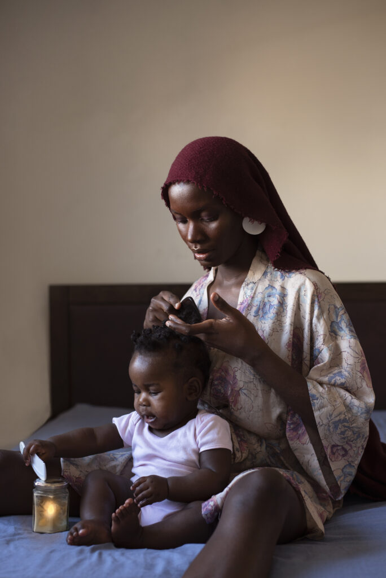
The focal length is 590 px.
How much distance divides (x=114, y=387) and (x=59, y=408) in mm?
301

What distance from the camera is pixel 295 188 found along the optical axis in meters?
2.74

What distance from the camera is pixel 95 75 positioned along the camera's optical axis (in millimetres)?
2803

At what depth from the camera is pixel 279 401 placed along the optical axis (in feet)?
4.51

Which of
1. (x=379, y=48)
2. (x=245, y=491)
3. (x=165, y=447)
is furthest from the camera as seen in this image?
(x=379, y=48)

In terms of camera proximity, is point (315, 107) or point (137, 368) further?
point (315, 107)

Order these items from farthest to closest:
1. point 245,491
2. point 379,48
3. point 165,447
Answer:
point 379,48 → point 165,447 → point 245,491

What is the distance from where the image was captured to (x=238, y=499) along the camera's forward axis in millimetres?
1054

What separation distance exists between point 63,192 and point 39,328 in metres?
0.66

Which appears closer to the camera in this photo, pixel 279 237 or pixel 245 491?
pixel 245 491

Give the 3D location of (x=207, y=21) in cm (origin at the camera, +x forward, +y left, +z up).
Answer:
(275, -7, 124)

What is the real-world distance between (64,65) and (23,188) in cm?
61

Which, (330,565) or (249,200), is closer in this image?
(330,565)

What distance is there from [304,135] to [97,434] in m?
1.82

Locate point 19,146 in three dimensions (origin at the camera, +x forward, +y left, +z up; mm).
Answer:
(2820, 823, 676)

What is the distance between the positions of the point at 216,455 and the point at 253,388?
0.19 metres

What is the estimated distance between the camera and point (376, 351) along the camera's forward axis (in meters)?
2.61

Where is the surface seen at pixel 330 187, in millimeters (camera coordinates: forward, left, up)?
(2730, -631, 465)

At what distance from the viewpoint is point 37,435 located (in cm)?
224

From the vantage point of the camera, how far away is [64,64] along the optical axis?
9.21 ft

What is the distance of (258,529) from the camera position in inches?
40.0

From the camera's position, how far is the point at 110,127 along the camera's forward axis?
281cm

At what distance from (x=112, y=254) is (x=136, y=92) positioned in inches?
30.3
